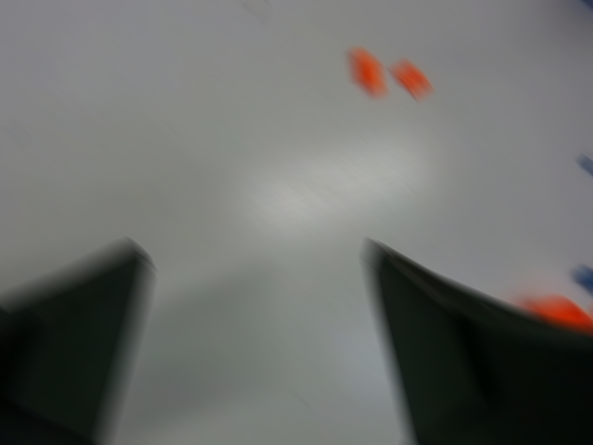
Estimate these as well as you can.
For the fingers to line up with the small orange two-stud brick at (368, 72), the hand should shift 7.4 centimetres to the right.
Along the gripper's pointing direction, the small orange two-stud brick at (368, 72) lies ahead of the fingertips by 16.7 centimetres.
